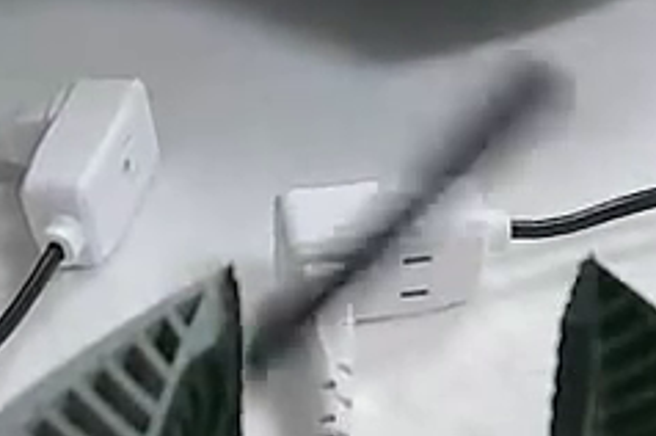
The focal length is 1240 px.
Determine whether the white plug at column 95, row 164 is narrower than 60 mm.
Yes.
What depth would a depth sensor at the camera report for the white plug at column 95, row 164? Use millimeters. Tell me briefly.
Somewhere near 270 mm.
Determine the length of the white plug at column 95, row 164. Use millimeters. Answer in a sentence.
That's around 41 mm.
